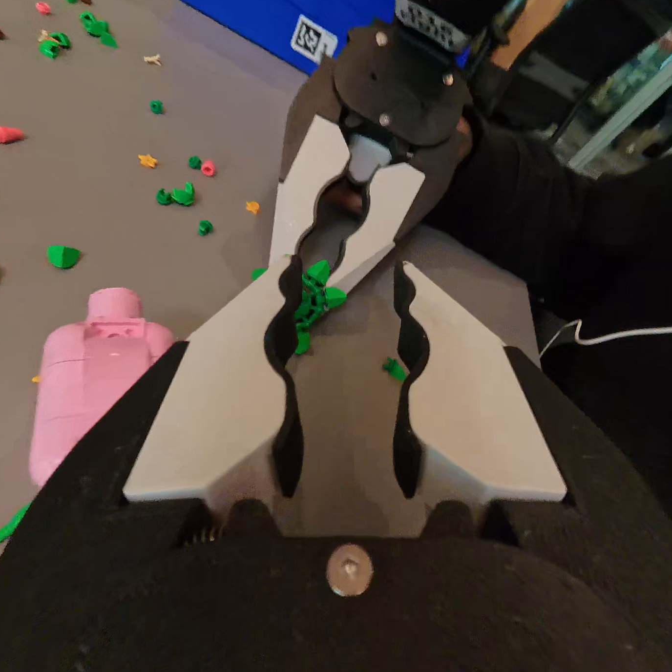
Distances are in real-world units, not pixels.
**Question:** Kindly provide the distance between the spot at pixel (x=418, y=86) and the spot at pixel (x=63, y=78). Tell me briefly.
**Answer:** About 21.9 cm.

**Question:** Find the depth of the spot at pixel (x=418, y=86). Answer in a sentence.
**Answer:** Its depth is about 19.4 cm.

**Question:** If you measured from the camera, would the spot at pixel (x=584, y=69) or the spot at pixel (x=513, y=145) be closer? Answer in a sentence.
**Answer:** The spot at pixel (x=513, y=145) is nearer the lens.

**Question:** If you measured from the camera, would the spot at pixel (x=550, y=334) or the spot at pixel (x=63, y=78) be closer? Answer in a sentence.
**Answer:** The spot at pixel (x=63, y=78) is in front.

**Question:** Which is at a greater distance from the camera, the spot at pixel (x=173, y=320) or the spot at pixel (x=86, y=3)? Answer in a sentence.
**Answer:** The spot at pixel (x=86, y=3), it's more distant.

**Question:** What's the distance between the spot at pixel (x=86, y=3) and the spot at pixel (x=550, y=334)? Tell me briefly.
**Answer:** Best guess: 46.9 cm.

